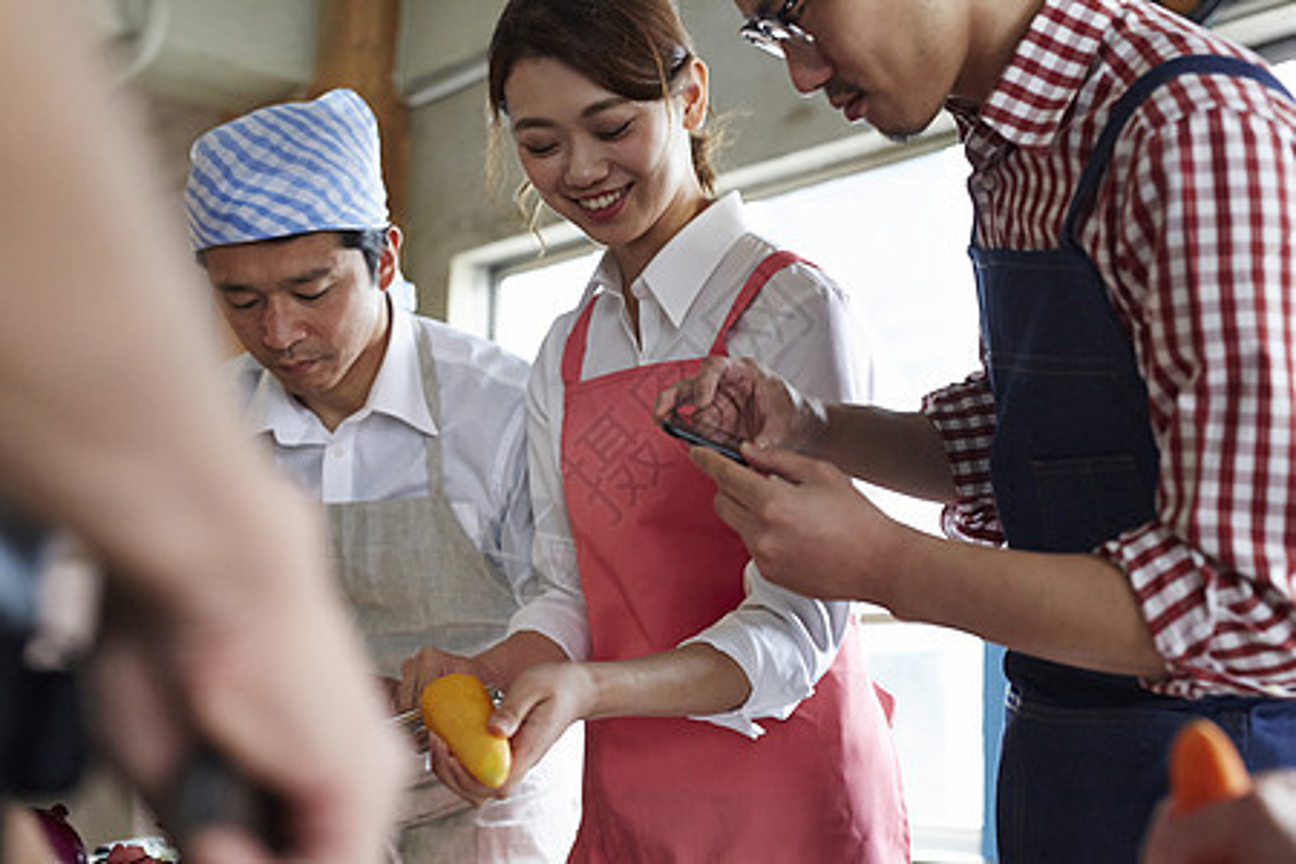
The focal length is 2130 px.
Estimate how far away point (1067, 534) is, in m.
1.565
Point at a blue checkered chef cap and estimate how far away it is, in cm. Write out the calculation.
Location: (286, 174)
Edges: (185, 203), (378, 148)
Size in pixels = sqrt((378 - 185)^2 + (203 - 148)^2) = 201 px
Actual size: about 21.2 cm
Depth = focal length * actual size / size in pixels = 2130 * 21.2 / 201 = 224.7 cm
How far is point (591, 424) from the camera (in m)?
2.054
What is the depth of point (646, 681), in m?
1.825
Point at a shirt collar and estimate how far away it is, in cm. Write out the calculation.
Location: (381, 396)
Edges: (252, 427), (421, 370)
Size in pixels = sqrt((421 - 252)^2 + (427 - 370)^2) = 178 px
Actual size: about 19.7 cm
Depth = focal length * actual size / size in pixels = 2130 * 19.7 / 178 = 235.7 cm
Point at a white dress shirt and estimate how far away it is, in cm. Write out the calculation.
Location: (684, 332)
Edges: (701, 718), (707, 211)
Size in pixels = sqrt((707 - 701)^2 + (718 - 211)^2) = 507 px
Actual size: about 46.9 cm
Depth = focal length * actual size / size in pixels = 2130 * 46.9 / 507 = 197.0 cm
